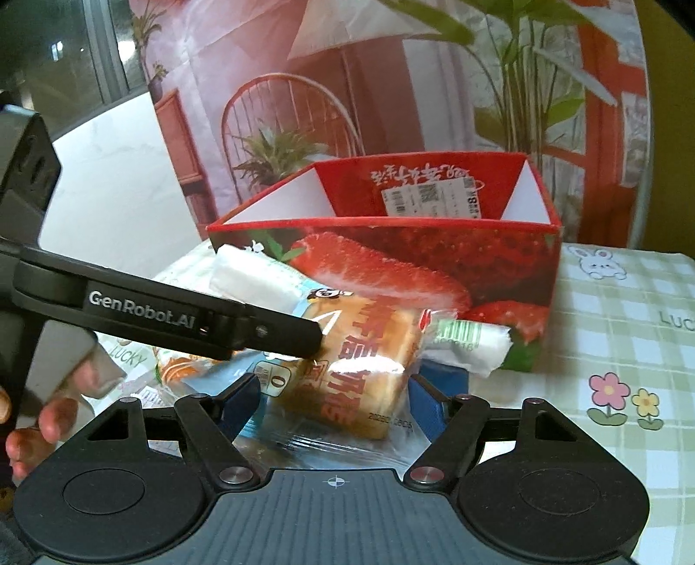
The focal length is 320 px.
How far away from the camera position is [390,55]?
1.357ft

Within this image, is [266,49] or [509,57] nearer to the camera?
[509,57]

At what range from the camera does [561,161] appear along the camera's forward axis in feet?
1.267

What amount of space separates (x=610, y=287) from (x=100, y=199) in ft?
4.680

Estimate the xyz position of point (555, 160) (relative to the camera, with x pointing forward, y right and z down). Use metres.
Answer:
(0.392, 0.356, -0.228)

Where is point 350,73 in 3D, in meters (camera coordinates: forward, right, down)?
(0.465, 0.029, -0.402)

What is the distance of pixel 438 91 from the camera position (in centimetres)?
42.7

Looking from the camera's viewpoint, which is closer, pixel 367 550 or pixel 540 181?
pixel 367 550

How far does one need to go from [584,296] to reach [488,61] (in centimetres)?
37.1

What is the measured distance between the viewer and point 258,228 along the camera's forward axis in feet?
0.893

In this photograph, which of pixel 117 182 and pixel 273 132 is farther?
pixel 117 182

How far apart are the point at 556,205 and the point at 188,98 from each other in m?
0.929

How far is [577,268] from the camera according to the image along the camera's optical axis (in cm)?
32.2

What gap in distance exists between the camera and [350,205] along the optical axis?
0.475 meters

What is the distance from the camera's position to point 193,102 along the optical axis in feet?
2.338

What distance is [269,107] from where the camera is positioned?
0.592 m

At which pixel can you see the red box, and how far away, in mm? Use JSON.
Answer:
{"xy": [434, 247], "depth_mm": 208}

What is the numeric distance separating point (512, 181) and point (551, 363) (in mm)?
235

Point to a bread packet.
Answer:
[361,369]
